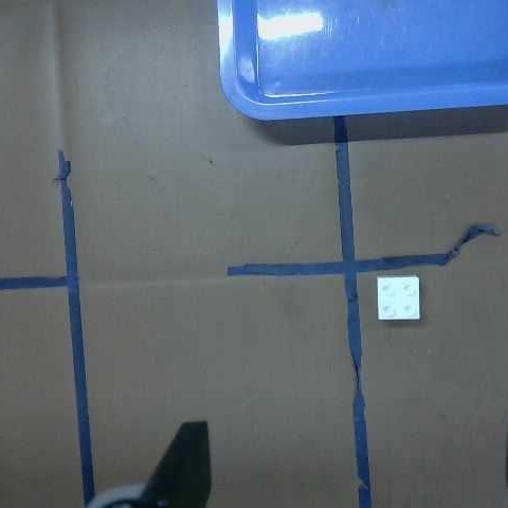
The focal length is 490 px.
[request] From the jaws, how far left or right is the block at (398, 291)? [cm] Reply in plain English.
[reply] Close to 4.8 cm to the right.
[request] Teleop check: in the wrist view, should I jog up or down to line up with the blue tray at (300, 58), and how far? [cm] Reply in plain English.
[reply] Offset is 19.5 cm up.
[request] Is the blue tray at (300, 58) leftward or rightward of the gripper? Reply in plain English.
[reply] Left.
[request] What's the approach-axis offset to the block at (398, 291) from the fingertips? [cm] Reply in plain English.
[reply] Estimated 22.0 cm.
